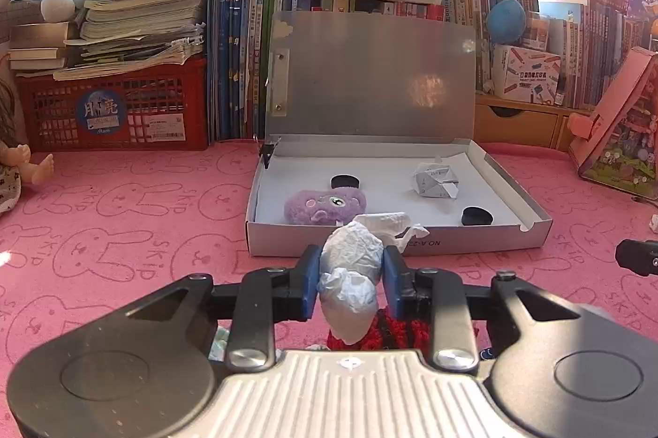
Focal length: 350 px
Input: Am I right that the folded paper cube is wider than 20 millimeters?
Output: Yes.
Input: The open grey box or the crumpled tissue wad, farther from camera?
Output: The open grey box.
Input: Of the purple plush and the folded paper cube, which sits deeper in the scene?
Output: The folded paper cube.
